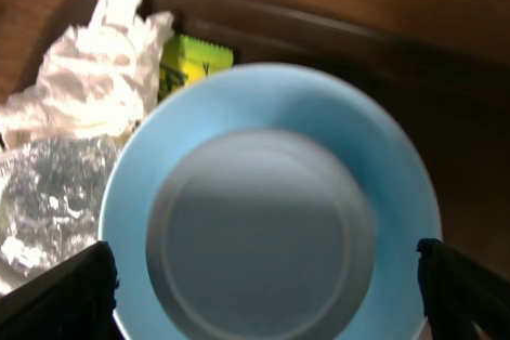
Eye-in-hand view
TCP delta to the brown serving tray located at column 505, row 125: right 4.5 in, up 0.4 in and forward 3.2 in
